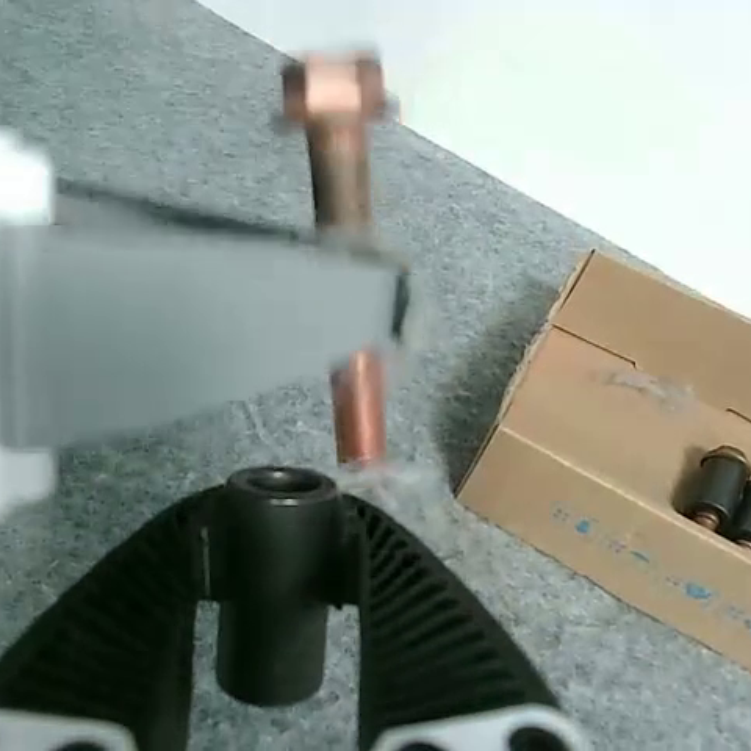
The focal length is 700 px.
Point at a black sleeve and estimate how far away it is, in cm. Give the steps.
Position in the image: (273, 585)
Edges: (278, 467), (278, 706)
Size in the image = 706 - 467 = 239 px
Actual size ≈ 4.0 cm
Distance from the camera = focal length * actual size / size in the image = 700 * 4.0 / 239 = 11.7 cm
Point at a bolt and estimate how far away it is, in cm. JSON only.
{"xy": [343, 172], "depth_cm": 11.5}
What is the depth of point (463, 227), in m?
0.462
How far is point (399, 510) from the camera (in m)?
0.285
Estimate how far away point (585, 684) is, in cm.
24.9
